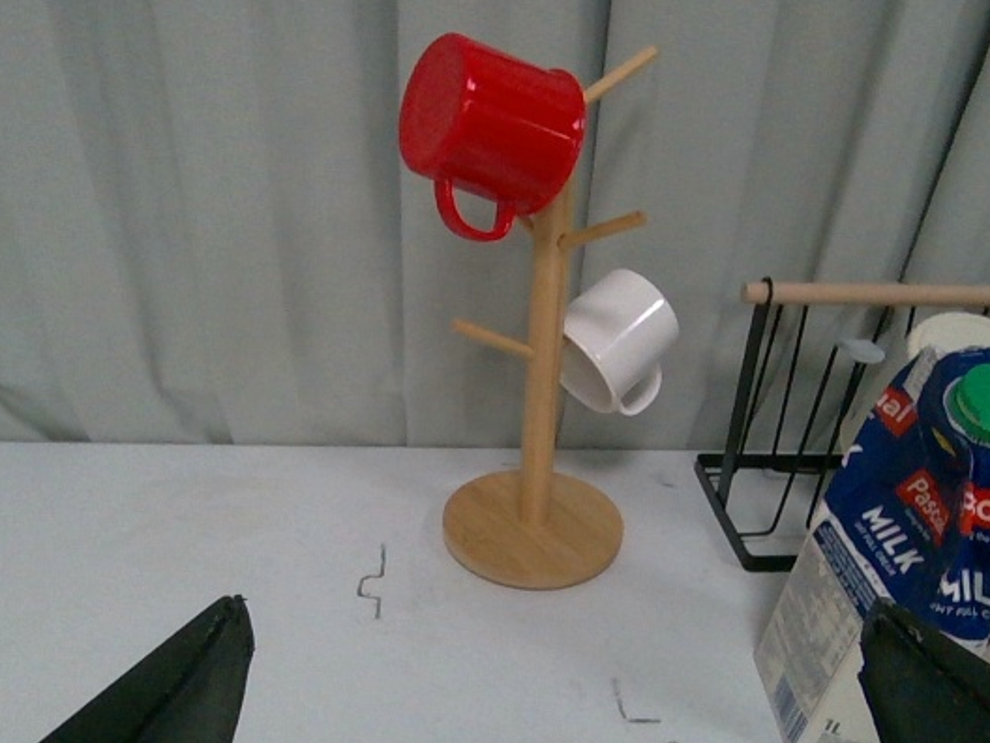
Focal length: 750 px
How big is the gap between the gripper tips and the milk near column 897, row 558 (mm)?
about 294 mm

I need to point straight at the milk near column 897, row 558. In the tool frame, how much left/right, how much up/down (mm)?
181 mm right, 140 mm down

